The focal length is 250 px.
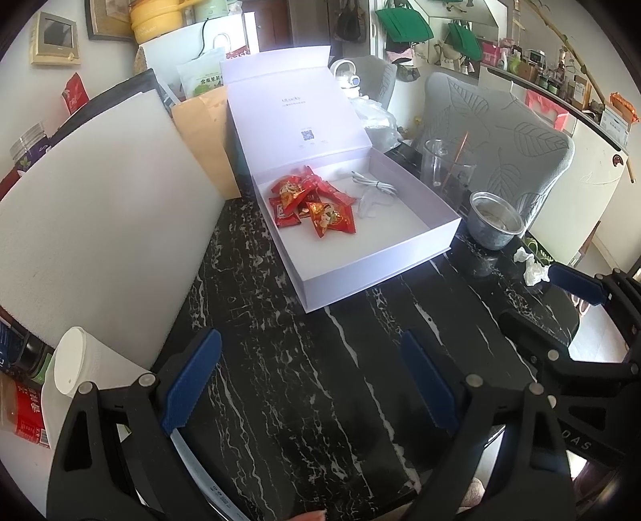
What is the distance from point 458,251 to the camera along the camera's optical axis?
12.38 inches

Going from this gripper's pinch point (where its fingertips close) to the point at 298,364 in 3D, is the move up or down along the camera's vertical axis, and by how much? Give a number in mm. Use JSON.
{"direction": "down", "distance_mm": 74}

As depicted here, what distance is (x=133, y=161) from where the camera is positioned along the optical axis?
8.45 inches

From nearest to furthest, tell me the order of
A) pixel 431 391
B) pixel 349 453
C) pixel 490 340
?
1. pixel 431 391
2. pixel 349 453
3. pixel 490 340

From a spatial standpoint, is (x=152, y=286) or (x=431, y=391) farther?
(x=152, y=286)

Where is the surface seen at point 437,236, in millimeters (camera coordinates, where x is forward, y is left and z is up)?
(277, -155, 26)

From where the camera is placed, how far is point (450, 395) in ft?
0.203

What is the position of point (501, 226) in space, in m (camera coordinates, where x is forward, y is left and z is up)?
(0.320, -0.318, 0.052)

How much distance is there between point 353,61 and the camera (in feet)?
2.360

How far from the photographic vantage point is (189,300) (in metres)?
0.292

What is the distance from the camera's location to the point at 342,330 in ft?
0.843

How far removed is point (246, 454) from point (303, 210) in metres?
0.335

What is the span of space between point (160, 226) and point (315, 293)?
8.08 inches

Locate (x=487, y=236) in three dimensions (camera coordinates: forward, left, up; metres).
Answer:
(0.288, -0.252, 0.031)

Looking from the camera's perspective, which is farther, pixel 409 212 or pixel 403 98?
pixel 403 98

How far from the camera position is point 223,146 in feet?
1.275

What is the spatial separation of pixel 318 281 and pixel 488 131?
0.574 metres

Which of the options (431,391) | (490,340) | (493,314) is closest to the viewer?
(431,391)

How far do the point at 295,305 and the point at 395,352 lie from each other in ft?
0.408

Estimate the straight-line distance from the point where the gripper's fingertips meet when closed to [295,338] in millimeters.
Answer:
136

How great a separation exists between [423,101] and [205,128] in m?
2.462

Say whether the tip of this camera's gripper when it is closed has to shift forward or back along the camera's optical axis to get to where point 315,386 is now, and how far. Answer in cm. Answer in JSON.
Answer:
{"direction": "forward", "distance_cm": 8.8}

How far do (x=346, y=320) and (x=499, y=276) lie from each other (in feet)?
0.774

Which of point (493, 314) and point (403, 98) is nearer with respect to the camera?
point (493, 314)

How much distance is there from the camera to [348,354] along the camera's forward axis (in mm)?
238

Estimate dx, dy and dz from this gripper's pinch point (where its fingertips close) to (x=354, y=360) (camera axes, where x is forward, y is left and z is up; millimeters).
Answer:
(103, -44, -70)

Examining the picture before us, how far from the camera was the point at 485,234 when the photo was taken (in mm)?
288
